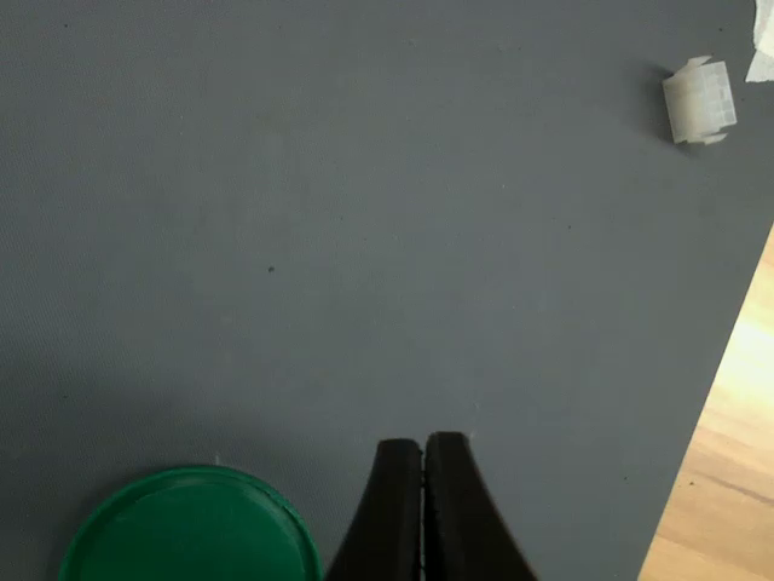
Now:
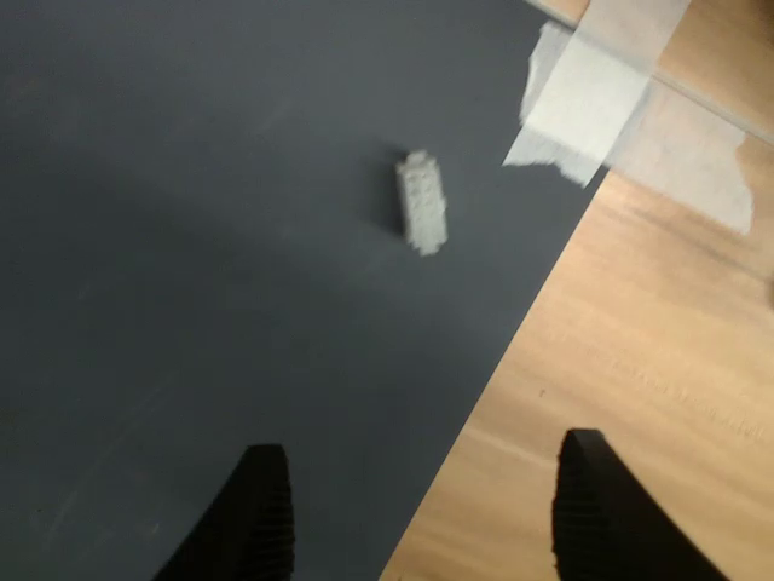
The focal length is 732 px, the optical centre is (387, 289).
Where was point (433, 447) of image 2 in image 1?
[708, 344]
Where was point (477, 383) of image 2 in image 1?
[740, 279]
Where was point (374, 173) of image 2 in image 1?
[644, 89]
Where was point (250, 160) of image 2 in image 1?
[546, 79]
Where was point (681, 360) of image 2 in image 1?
out of view
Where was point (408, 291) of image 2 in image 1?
[677, 193]
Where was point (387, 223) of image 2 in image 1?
[657, 132]
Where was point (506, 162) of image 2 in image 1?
[747, 79]
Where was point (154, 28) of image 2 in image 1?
out of view
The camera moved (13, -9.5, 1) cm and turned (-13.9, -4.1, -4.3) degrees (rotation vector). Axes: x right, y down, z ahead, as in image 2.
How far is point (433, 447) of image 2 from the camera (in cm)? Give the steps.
Same point in image 1: (708, 344)
Lens distortion: small
With the camera's turn undone = (708, 344) rotated by (13.9, 4.1, 4.3) degrees = (777, 191)
Parallax in x = 777 - 433 = 344 px
Pixels from centre = 777 - 387 = 390 px
Depth = (focal length * move right - pixels from centre * move ahead) / parallax = (732 * 13 - 390 * 1) / 344 = (9516 - 390) / 344 = 9126 / 344 = 26.5 cm
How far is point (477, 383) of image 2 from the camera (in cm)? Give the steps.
Same point in image 1: (740, 279)
Lens distortion: small
With the camera's turn undone = (740, 279) rotated by (13.9, 4.1, 4.3) degrees = (826, 124)
Parallax in x = 826 - 477 = 349 px
Pixels from centre = 826 - 387 = 439 px
Depth = (focal length * move right - pixels from centre * move ahead) / parallax = (732 * 13 - 439 * 1) / 349 = (9516 - 439) / 349 = 9077 / 349 = 26.0 cm
